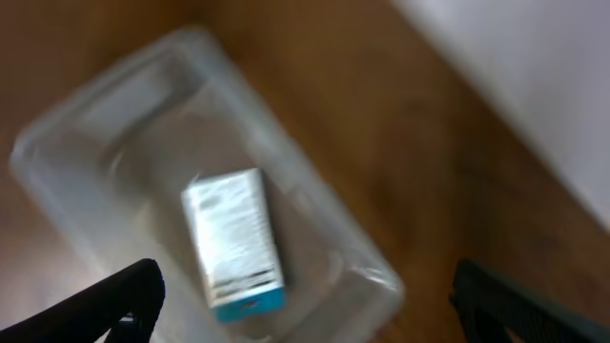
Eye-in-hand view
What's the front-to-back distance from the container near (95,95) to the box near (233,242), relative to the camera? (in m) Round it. About 0.06 metres.
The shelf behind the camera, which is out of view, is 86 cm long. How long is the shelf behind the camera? 86 cm
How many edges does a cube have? A cube has 12 edges.
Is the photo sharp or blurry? Blurry
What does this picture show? A clear plastic container on a brown surface holds a small white item with a teal end, with dark gripper fingers at the bottom edge of the view.
